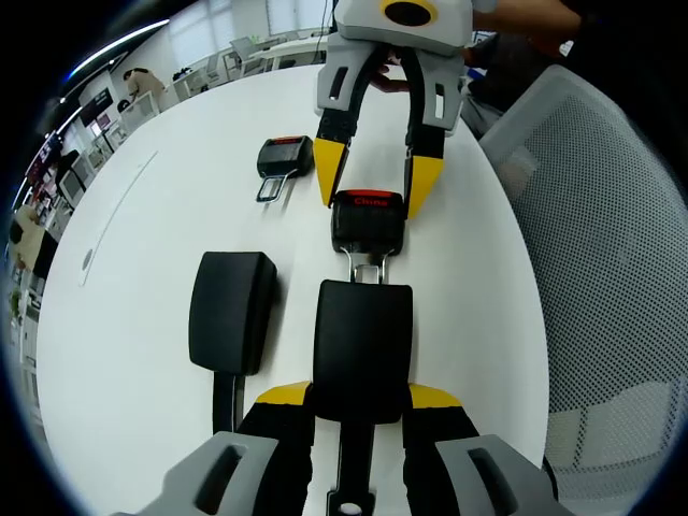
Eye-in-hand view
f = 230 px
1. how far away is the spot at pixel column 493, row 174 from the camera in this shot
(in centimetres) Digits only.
21.3
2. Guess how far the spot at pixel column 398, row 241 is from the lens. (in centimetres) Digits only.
15.0
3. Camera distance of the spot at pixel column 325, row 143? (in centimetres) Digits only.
13.6
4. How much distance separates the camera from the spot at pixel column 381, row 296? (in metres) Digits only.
0.112
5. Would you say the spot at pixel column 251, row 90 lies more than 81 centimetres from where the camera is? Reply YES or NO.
NO
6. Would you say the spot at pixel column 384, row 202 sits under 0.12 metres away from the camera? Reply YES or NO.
NO
